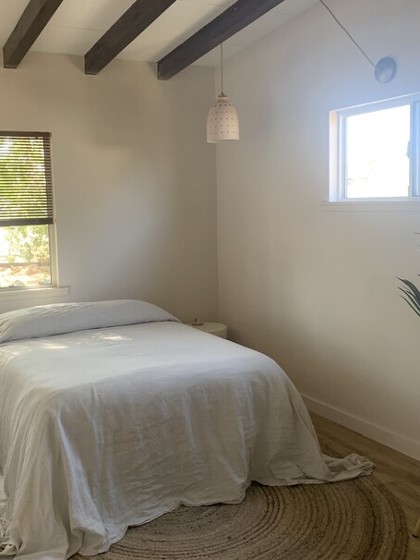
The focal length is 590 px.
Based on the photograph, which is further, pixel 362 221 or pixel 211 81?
pixel 211 81

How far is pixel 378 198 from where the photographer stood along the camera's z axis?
3.41m

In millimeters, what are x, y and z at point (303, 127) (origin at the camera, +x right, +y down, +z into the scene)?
(602, -992, 3834)

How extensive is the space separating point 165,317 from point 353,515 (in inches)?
75.8

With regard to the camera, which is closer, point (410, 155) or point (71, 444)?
point (71, 444)

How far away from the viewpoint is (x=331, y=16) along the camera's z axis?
11.4ft

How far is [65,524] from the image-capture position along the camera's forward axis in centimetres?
240

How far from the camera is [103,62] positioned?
13.1 ft

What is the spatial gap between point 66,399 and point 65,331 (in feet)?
4.34

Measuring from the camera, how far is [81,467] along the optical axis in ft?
8.13

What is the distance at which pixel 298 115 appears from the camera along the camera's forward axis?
3861 millimetres

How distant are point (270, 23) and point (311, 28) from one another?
346mm

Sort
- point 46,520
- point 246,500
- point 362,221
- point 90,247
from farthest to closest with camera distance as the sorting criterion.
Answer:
point 90,247 > point 362,221 > point 246,500 > point 46,520

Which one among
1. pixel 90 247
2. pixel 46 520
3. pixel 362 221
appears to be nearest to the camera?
pixel 46 520

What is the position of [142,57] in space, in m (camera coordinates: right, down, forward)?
(-0.51, -1.68, 4.38)

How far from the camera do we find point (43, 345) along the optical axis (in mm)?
3460

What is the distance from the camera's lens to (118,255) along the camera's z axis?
4.49 meters

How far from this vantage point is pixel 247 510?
2.74 m

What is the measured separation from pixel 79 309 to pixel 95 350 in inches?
28.5

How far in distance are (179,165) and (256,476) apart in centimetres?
257

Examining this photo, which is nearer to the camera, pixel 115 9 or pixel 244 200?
pixel 115 9

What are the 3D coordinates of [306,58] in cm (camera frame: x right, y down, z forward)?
(61, -140, 373)

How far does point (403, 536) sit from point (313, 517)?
14.7 inches
